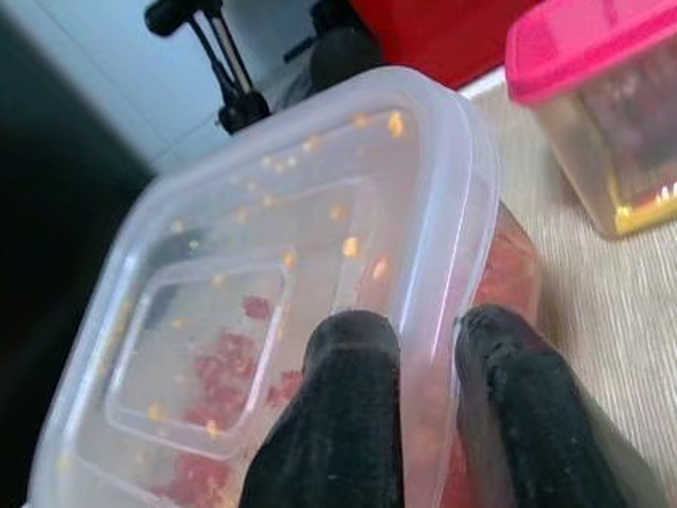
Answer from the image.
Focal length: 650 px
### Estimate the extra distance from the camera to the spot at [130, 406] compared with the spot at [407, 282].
11.1 cm.

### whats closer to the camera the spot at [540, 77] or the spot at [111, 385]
The spot at [540, 77].

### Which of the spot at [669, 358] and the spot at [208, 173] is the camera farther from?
The spot at [208, 173].

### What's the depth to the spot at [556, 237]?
21.0 cm.

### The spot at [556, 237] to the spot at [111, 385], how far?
16.6 cm.

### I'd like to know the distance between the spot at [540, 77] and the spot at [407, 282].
9.9 cm.

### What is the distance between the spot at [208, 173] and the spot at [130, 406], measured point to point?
8.7 cm.

